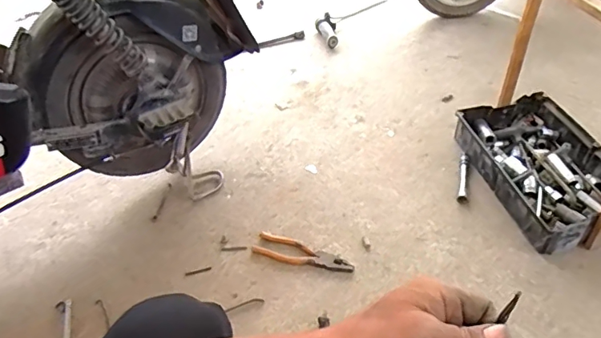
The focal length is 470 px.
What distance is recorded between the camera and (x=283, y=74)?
4.041 ft

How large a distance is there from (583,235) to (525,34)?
38.2 cm

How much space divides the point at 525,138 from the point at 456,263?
33.3 cm

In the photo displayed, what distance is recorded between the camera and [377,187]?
0.943 meters

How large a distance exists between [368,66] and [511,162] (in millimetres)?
469

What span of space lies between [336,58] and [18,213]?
84.1 centimetres

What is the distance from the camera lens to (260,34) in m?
1.345

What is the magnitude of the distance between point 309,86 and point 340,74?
0.093 metres

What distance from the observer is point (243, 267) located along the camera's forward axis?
2.738 feet

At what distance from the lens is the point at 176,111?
0.774m

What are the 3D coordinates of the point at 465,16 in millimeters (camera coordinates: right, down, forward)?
(486, -448, 1369)

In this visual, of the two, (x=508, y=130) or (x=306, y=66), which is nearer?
(x=508, y=130)

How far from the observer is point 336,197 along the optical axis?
36.61 inches

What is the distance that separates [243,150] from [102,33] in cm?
42.8

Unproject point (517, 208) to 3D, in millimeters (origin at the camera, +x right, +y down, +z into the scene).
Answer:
(386, 71, 830)

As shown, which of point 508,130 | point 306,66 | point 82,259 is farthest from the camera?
point 306,66

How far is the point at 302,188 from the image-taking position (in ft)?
3.131

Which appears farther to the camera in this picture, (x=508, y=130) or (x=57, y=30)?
(x=508, y=130)

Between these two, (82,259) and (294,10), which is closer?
(82,259)

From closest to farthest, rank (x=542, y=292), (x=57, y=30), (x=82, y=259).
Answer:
1. (x=57, y=30)
2. (x=542, y=292)
3. (x=82, y=259)

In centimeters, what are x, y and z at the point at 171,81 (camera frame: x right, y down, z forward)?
(-22.0, -15.0, 79.9)

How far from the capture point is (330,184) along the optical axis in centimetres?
95.5

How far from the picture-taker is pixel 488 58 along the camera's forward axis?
1215 mm
